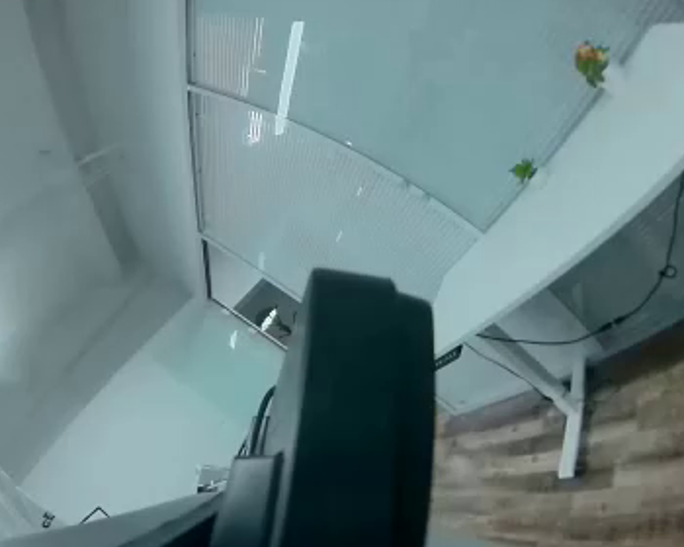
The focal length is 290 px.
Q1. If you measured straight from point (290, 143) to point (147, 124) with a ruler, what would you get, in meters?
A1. 1.051 meters

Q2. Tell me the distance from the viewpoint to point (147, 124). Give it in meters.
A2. 1.613 meters

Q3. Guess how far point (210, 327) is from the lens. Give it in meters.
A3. 2.706 meters

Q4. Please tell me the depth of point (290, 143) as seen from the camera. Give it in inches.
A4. 53.9 inches

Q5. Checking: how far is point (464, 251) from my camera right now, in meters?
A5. 1.304 meters

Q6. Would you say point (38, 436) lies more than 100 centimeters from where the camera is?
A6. Yep

